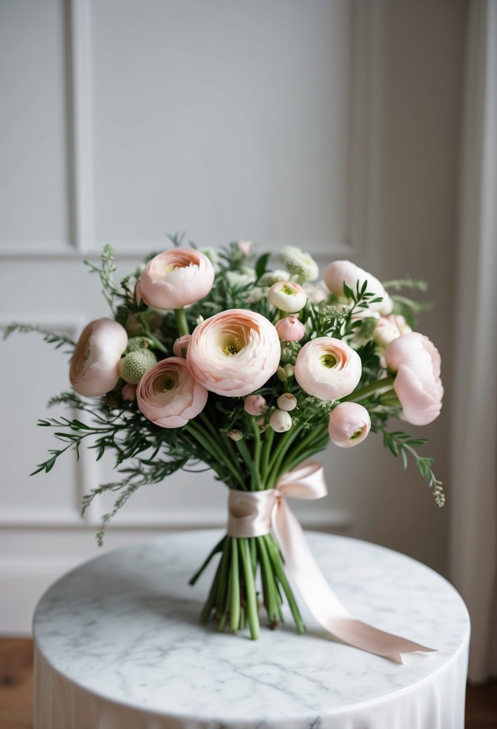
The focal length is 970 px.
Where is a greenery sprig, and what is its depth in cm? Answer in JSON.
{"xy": [422, 462], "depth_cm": 73.1}
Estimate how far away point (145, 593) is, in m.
0.85
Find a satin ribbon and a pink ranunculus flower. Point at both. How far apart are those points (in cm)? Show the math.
Satin ribbon: pixel (303, 561), depth ≈ 80.4 cm
Pink ranunculus flower: pixel (234, 352), depth ≈ 67.9 cm
Offset across the image ≈ 18.1 cm
Depth offset = 80.4 - 67.9 = 12.5 cm
Total distance = √(offset across the image² + depth offset²) = √(18.1² + 12.5²) = 22.0 cm
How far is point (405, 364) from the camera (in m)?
0.72
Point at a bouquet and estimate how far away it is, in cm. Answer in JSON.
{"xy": [246, 399], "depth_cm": 70.2}
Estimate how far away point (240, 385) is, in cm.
65.8
